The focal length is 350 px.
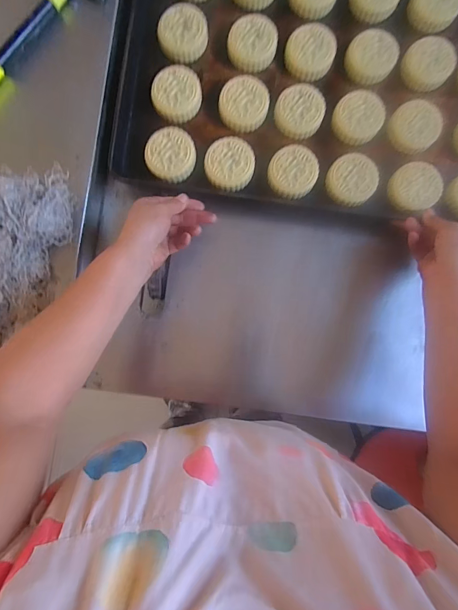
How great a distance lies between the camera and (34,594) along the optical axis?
0.549 feet

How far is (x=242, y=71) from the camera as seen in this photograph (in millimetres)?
522

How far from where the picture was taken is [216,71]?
0.529 metres

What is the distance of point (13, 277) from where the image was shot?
45.3 centimetres

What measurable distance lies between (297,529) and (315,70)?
580 mm

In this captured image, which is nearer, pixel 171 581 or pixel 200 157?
pixel 171 581

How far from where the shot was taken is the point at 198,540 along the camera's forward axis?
0.218m

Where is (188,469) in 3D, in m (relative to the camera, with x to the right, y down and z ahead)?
(-0.031, 0.128, 0.267)

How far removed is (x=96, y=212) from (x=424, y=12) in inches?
22.21

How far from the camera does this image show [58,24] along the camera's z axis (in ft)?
1.666

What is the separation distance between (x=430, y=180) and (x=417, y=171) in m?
0.022

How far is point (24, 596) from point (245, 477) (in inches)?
6.38

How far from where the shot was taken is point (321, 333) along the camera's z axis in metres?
0.543

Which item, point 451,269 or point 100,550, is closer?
point 100,550

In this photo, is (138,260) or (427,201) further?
(427,201)

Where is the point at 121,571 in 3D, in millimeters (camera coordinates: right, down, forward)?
(-58, 144, 187)

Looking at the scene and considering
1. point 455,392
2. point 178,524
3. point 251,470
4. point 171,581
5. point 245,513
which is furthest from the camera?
point 455,392

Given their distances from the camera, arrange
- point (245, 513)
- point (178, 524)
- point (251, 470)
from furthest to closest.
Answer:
point (251, 470) > point (245, 513) > point (178, 524)

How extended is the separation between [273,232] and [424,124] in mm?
260

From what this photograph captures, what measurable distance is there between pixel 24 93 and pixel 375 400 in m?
0.680

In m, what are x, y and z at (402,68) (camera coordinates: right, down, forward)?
(0.258, -0.351, 0.505)

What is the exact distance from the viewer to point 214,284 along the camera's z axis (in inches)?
21.30

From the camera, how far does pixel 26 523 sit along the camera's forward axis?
0.760 feet
